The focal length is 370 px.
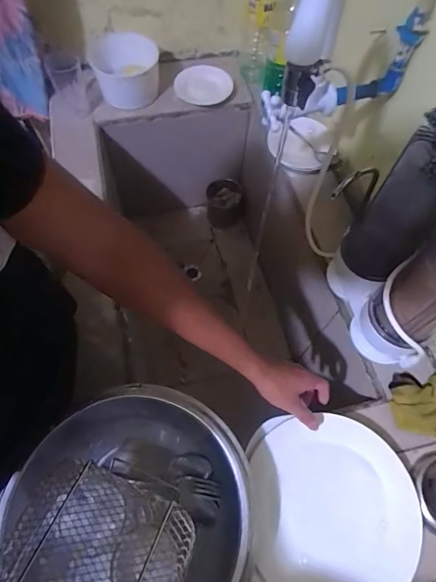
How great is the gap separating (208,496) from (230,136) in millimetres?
898

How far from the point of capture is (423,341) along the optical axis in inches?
21.92

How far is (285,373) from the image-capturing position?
20.46 inches

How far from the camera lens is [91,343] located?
651mm

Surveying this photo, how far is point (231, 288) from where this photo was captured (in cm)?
114.9

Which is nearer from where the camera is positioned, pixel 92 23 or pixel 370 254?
pixel 370 254

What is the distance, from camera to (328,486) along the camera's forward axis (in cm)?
54.2

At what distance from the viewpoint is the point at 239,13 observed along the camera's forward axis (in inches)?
35.03

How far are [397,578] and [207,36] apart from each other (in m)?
1.19

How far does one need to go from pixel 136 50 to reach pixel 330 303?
760 millimetres

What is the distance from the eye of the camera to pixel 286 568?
0.49 metres

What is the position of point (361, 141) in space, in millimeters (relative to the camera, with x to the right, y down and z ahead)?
(280, -292, 713)

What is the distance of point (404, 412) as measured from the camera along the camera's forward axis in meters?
0.58

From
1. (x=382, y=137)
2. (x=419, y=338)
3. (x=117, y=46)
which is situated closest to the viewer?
(x=419, y=338)

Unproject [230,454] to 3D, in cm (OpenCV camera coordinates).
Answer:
(1.6, 21.5, 48.0)

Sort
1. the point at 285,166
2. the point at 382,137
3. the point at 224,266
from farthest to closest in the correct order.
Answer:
the point at 224,266, the point at 285,166, the point at 382,137

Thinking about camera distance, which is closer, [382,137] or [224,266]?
[382,137]

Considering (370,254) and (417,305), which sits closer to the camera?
(417,305)

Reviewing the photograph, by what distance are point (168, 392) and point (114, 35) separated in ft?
2.93

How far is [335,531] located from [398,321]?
311mm

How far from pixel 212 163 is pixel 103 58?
0.40 m

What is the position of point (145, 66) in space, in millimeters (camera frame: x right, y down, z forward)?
(-176, -542, 885)

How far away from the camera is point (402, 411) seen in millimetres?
582
